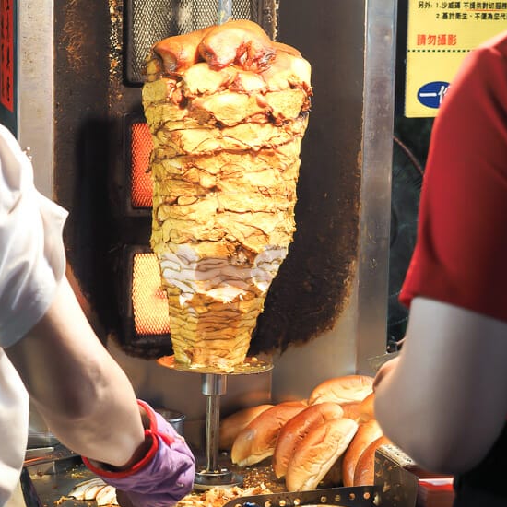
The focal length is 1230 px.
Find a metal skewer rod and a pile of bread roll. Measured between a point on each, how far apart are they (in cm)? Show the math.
Metal skewer rod: at (213, 415), depth ≈ 230.3 cm
Pile of bread roll: at (312, 435), depth ≈ 223.4 cm
Offset in the image plane ≈ 18.1 cm
Depth offset = 230.3 − 223.4 = 6.9 cm
Straight-line distance = √(offset in the image plane² + depth offset²) = √(18.1² + 6.9²) = 19.4 cm
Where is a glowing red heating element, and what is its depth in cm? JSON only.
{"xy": [140, 166], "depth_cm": 242.2}
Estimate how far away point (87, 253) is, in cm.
242.9
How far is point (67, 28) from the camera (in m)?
2.36
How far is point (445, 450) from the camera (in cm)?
126.1
